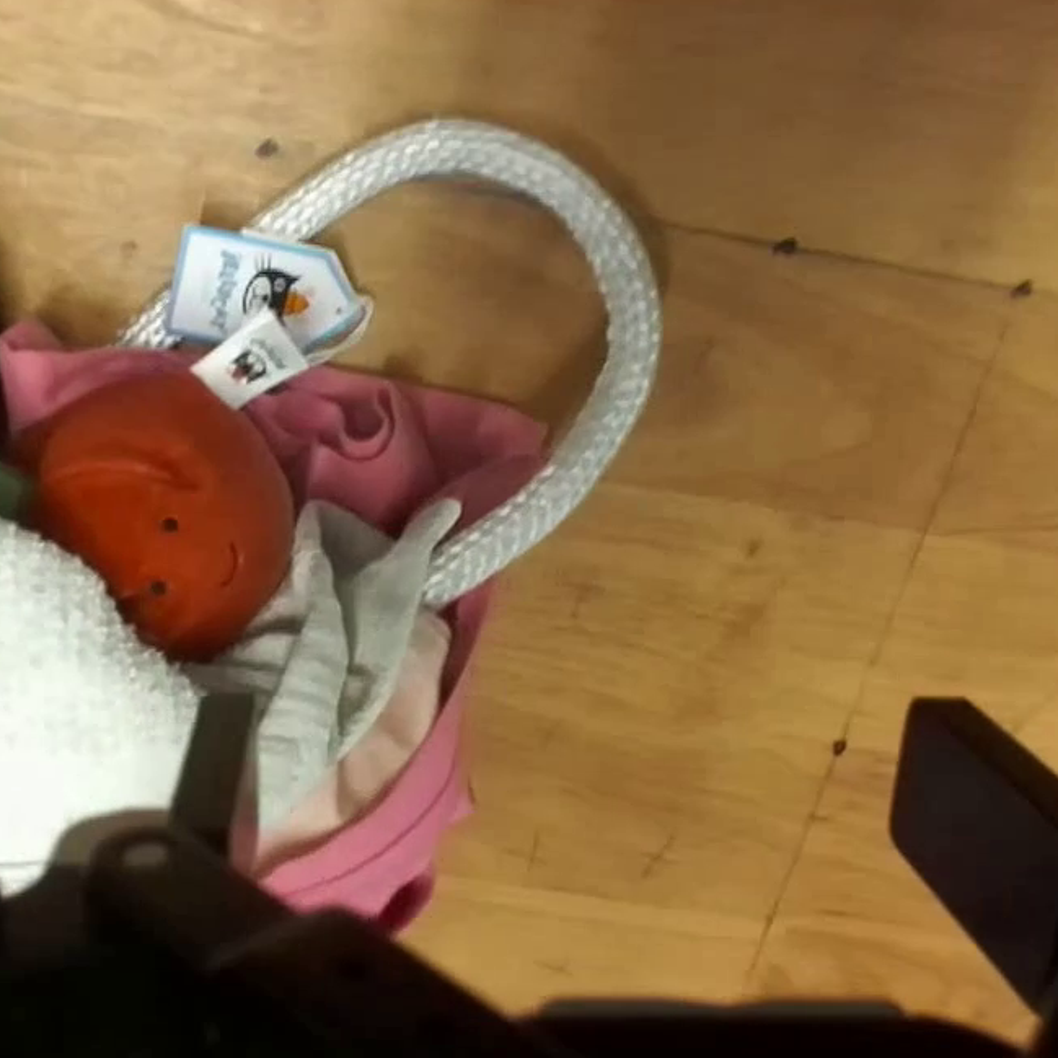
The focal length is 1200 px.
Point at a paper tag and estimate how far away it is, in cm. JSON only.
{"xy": [245, 274], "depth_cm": 32.0}
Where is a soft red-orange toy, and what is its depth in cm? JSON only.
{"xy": [158, 478], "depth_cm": 27.7}
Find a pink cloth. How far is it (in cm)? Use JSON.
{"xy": [383, 445], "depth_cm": 31.7}
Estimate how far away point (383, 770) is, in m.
0.29
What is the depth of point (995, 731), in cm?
14.5
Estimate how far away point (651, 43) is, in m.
0.31
